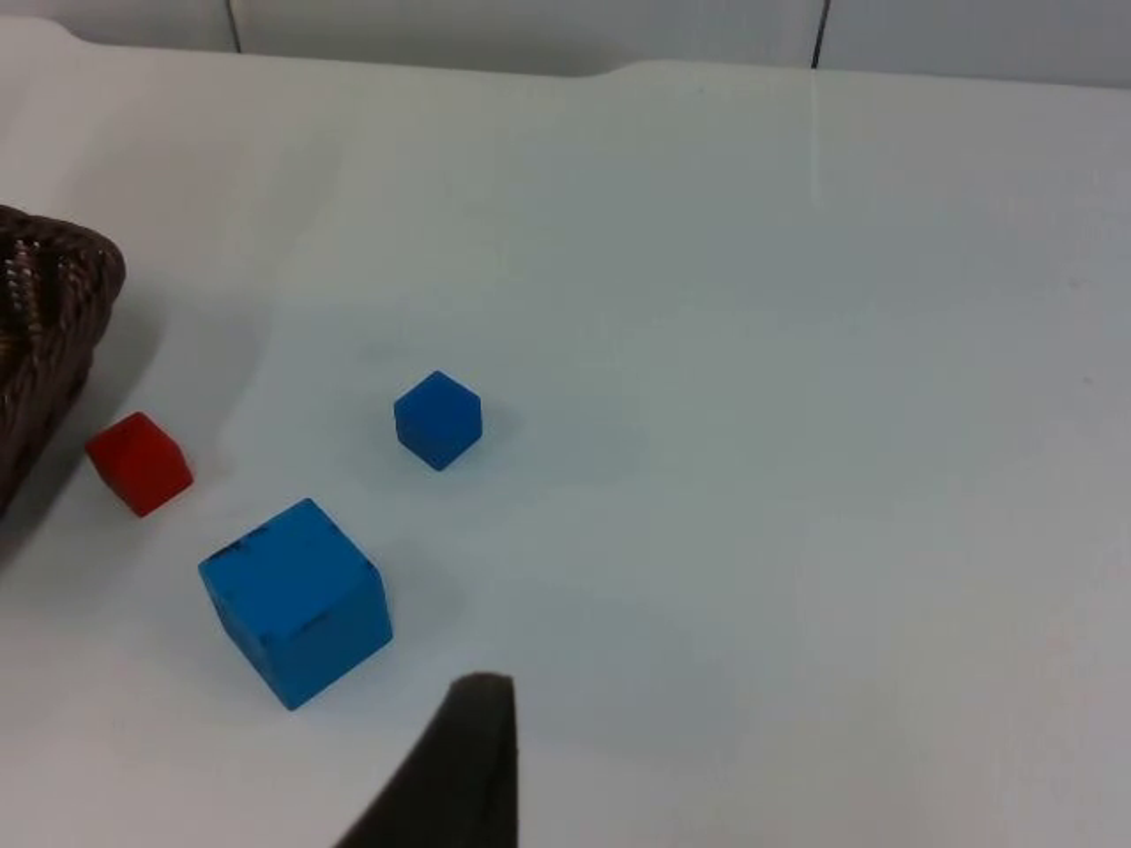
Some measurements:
1. After mirroring the image horizontally, which of the two has the smaller x coordinate, the red block @ x=135, y=458 or the small blue cube @ x=437, y=416?
the small blue cube
2. If this photo were rotated 90 degrees counterclockwise, would the red block @ x=135, y=458 end up above or below the small blue cube @ x=437, y=416?
below
